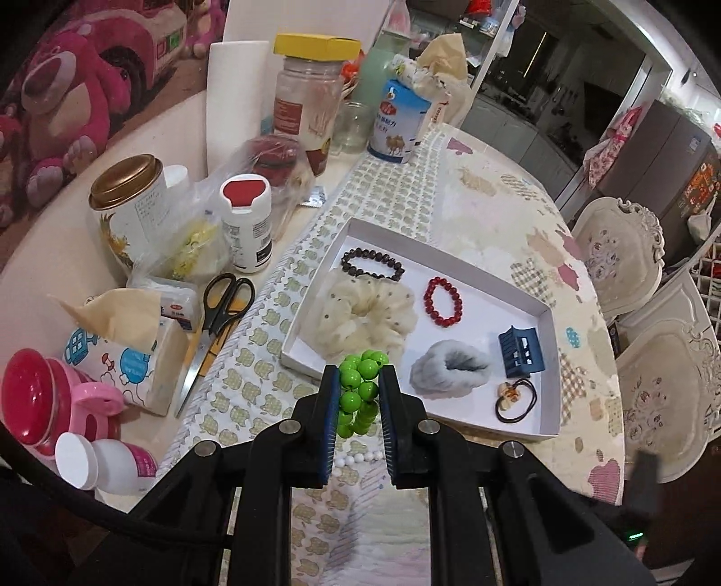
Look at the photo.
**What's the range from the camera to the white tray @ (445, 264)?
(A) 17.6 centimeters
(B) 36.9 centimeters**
(B)

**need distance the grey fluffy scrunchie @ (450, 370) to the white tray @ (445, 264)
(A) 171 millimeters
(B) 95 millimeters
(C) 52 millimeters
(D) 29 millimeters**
(A)

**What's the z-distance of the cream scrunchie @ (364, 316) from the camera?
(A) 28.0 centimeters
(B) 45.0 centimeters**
(A)

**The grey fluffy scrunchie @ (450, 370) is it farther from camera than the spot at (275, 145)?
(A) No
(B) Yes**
(A)

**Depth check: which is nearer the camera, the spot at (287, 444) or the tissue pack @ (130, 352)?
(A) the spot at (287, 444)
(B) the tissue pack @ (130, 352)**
(A)

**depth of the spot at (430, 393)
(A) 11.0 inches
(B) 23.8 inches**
(A)

